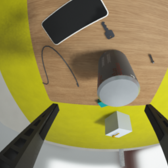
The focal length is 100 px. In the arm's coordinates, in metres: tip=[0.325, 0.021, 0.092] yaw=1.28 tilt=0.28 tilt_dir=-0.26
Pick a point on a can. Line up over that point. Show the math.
Can: pixel (116, 80)
Where the gripper would land: (101, 47)
Error right in the picture ≈ 0.021 m
Error up in the picture ≈ -0.008 m
Picture right, in the arm's axes = (cos(yaw), sin(yaw)) = (cos(1.28), sin(1.28)) = (0.287, 0.958)
Picture up, in the arm's axes = (-sin(yaw), cos(yaw)) = (-0.958, 0.287)
Move = error right × picture right + error up × picture up = 0.021 × (0.287, 0.958) + (-0.008) × (-0.958, 0.287) = (0.014, 0.018) m
Target = tip + move = (0.325, 0.021) + (0.014, 0.018) = (0.339, 0.039) m
Length of the move = √(0.014² + 0.018²) = 0.023 m
Lined up already (within 0.02 m)? 0.023 ≥ 0.02, so no
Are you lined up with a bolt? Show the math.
Bolt: pixel (151, 59)
Where the gripper would land: (101, 47)
Error right in the picture ≈ 0.132 m
Error up in the picture ≈ -0.023 m
Picture right, in the arm's axes = (cos(yaw), sin(yaw)) = (cos(1.28), sin(1.28)) = (0.287, 0.958)
Picture up, in the arm's axes = (-sin(yaw), cos(yaw)) = (-0.958, 0.287)
Move = error right × picture right + error up × picture up = 0.132 × (0.287, 0.958) + (-0.023) × (-0.958, 0.287) = (0.060, 0.120) m
Target = tip + move = (0.325, 0.021) + (0.060, 0.120) = (0.385, 0.141) m
Length of the move = √(0.060² + 0.120²) = 0.134 m
Lined up (within 0.02 m)? 0.134 ≥ 0.02, so no
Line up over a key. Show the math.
Key: pixel (107, 31)
Where the gripper would land: (101, 47)
Error right in the picture ≈ 0.013 m
Error up in the picture ≈ 0.039 m
Picture right, in the arm's axes = (cos(yaw), sin(yaw)) = (cos(1.28), sin(1.28)) = (0.287, 0.958)
Picture up, in the arm's axes = (-sin(yaw), cos(yaw)) = (-0.958, 0.287)
Move = error right × picture right + error up × picture up = 0.013 × (0.287, 0.958) + 0.039 × (-0.958, 0.287) = (-0.034, 0.024) m
Target = tip + move = (0.325, 0.021) + (-0.034, 0.024) = (0.291, 0.045) m
Length of the move = √((-0.034)² + 0.024²) = 0.042 m
Lined up already (within 0.02 m)? 0.042 ≥ 0.02, so no
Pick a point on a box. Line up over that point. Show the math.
Box: pixel (118, 124)
Where the gripper would land: (101, 47)
Error right in the picture ≈ 0.062 m
Error up in the picture ≈ -0.251 m
Picture right, in the arm's axes = (cos(yaw), sin(yaw)) = (cos(1.28), sin(1.28)) = (0.287, 0.958)
Picture up, in the arm's axes = (-sin(yaw), cos(yaw)) = (-0.958, 0.287)
Move = error right × picture right + error up × picture up = 0.062 × (0.287, 0.958) + (-0.251) × (-0.958, 0.287) = (0.258, -0.013) m
Target = tip + move = (0.325, 0.021) + (0.258, -0.013) = (0.583, 0.008) m
Length of the move = √(0.258² + (-0.013)²) = 0.258 m
Lined up already (within 0.02 m)? 0.258 ≥ 0.02, so no
